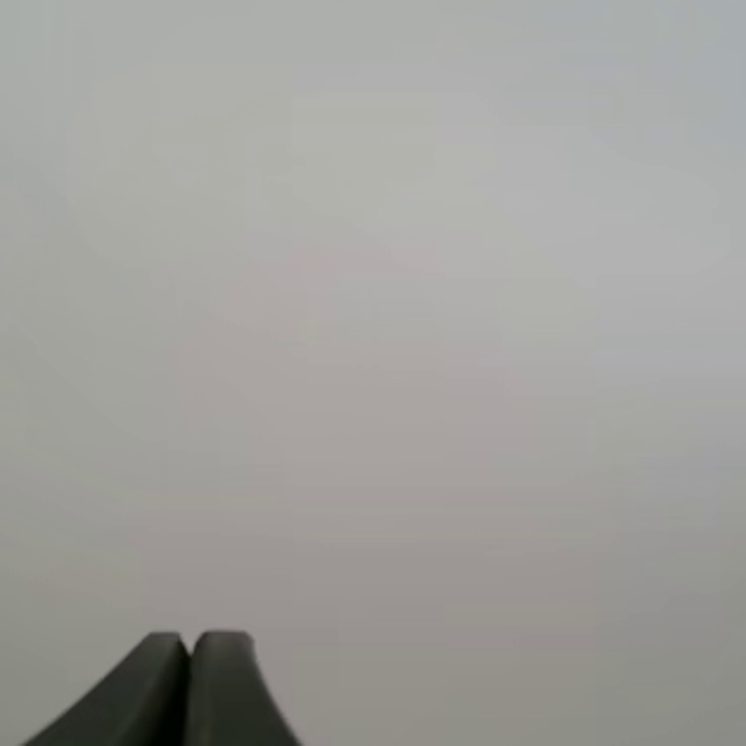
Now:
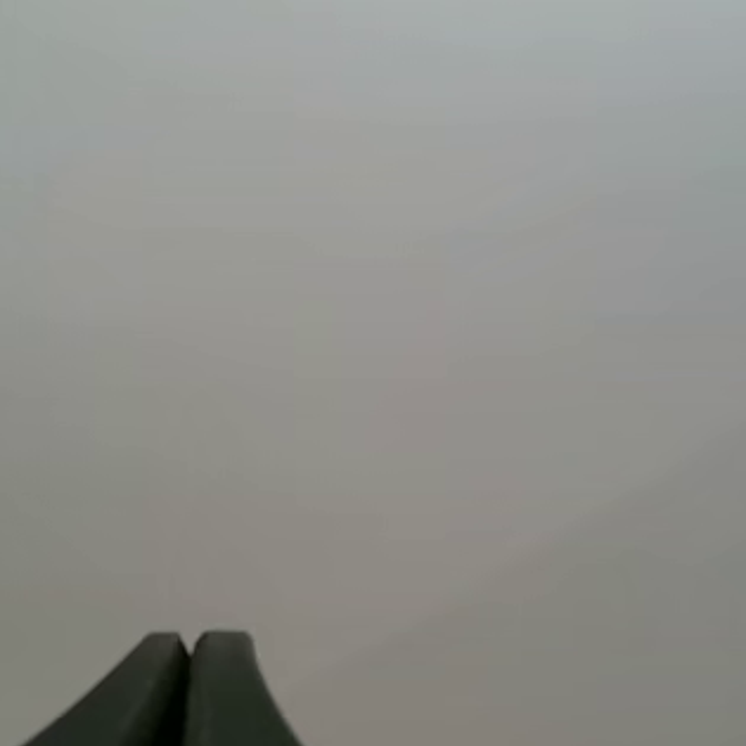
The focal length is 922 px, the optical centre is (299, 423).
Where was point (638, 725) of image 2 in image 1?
out of view
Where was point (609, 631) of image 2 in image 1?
out of view
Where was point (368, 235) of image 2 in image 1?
[355, 599]
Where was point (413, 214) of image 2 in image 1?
[396, 579]
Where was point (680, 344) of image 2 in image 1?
[654, 698]
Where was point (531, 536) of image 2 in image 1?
out of view
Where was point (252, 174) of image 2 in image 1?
[249, 544]
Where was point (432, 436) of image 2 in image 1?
out of view
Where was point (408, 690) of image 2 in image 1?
out of view
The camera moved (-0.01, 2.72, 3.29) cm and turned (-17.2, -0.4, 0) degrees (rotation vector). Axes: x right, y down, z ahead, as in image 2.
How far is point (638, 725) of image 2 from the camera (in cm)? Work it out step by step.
In image 1: out of view, so can't triangulate
Depth ≈ 37.9 cm
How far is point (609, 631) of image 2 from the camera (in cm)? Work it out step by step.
In image 1: out of view, so can't triangulate
Depth ≈ 36.8 cm
